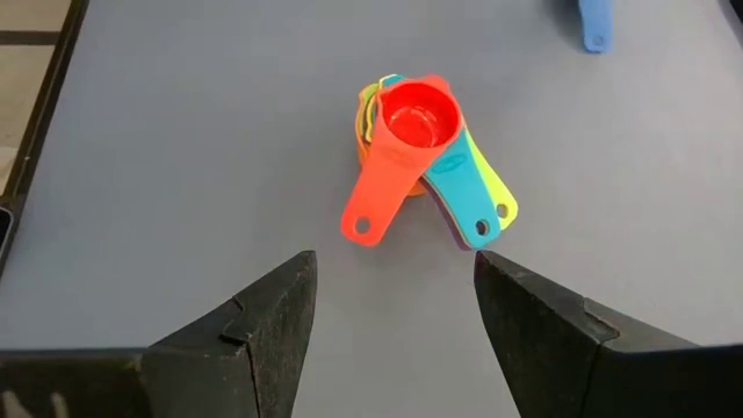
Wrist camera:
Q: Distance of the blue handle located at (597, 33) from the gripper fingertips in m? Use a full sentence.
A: The distance from the fingertips to the blue handle located at (597, 33) is 0.430 m.
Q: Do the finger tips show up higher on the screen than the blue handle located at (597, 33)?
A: No.
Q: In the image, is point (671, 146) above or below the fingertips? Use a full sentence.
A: Point (671, 146) appears above the fingertips in the image.
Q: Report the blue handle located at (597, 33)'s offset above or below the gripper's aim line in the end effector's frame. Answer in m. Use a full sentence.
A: The up/down move of the end effector in its own frame that lines it up with the blue handle located at (597, 33) is 0.092 m up.
